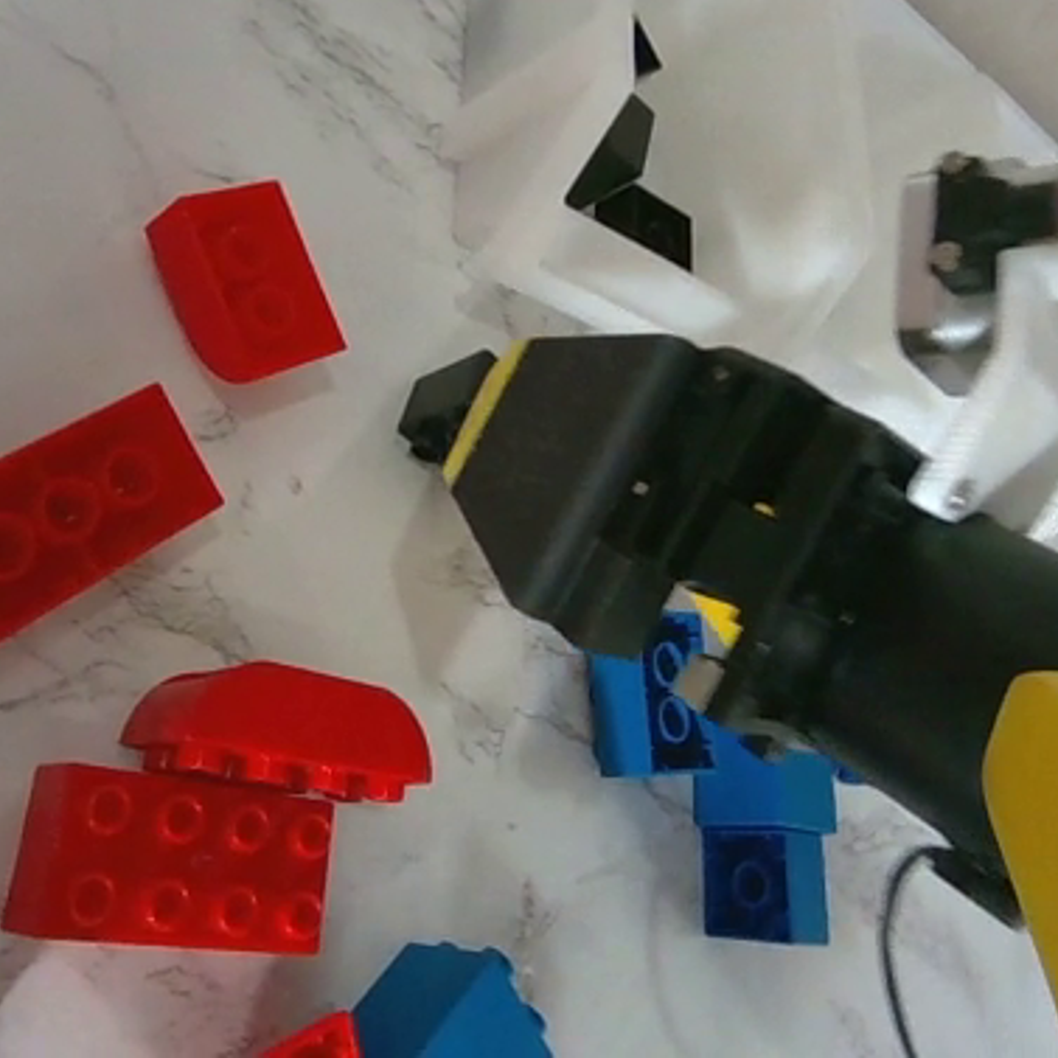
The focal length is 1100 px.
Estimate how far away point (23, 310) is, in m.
0.255
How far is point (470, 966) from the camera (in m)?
0.250
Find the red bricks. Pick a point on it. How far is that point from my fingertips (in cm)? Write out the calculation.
Where the fingertips would meet: at (433, 722), depth: about 9.5 cm
Red bricks: at (49, 520), depth: about 22.3 cm
Ahead = object depth - fingertip depth = 22.3 - 9.5 = 12.8 cm
Right of the fingertips: about -7.7 cm
Down from the fingertips: about -0.1 cm
Total distance = sqrt(ahead^2 + right^2 + down^2) = sqrt(12.8^2 + (-7.7)^2 + (-0.1)^2) = 14.9 cm
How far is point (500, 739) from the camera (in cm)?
30.9
